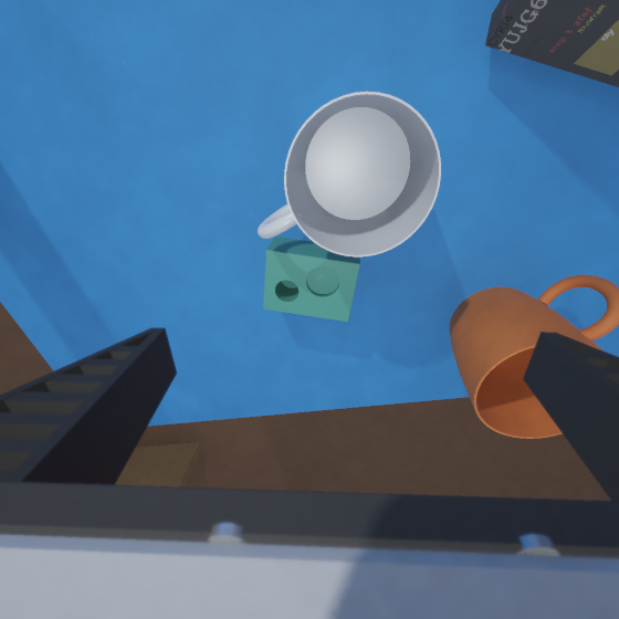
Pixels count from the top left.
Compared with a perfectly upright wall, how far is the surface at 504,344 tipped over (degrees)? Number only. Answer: 0
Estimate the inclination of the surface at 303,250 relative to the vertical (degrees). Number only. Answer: 1
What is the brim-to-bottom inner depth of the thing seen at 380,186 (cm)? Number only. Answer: 7.9
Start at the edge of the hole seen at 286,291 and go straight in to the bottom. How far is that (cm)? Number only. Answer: 2.8
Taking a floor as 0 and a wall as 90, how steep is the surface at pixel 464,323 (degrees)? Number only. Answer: 84
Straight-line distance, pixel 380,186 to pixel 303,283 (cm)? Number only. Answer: 10.2
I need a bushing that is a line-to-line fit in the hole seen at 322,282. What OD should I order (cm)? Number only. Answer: 2.9
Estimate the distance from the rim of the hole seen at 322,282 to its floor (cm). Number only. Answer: 0.5
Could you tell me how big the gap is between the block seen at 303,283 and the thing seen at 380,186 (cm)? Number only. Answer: 1.6
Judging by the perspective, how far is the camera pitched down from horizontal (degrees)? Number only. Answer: 60
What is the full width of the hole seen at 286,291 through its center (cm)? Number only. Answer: 2.1
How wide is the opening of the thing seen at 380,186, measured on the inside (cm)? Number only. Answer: 9.0
